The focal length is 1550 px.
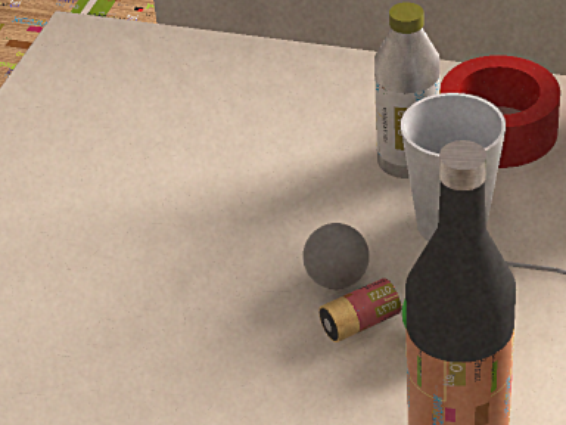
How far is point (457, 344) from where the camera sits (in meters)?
1.042

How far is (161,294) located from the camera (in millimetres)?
1342

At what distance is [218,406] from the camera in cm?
124.0

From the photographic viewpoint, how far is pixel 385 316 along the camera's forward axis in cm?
128.3

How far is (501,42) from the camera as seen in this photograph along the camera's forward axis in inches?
73.93

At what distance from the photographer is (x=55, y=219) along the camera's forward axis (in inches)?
56.15
